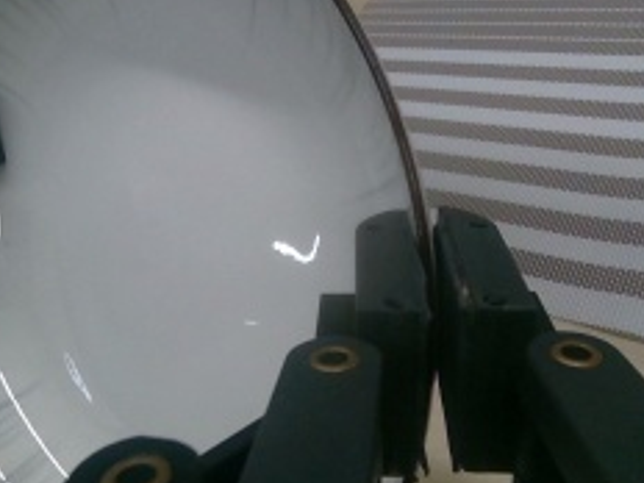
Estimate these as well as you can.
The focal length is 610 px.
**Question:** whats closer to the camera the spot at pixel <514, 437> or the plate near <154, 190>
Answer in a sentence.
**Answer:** The closer one is the spot at pixel <514, 437>.

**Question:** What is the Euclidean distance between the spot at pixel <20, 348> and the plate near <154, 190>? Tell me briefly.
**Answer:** About 2.7 in.

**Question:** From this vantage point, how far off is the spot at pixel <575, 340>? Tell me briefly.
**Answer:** About 2.8 in.

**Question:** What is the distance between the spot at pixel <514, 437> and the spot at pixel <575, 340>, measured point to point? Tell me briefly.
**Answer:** About 0.6 in.

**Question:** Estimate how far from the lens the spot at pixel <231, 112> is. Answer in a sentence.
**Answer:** I'd estimate 6.0 in.

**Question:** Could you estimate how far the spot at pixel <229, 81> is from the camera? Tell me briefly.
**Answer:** 5.9 in from the camera.

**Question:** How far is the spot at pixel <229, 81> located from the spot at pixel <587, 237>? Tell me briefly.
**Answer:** About 6.3 in.

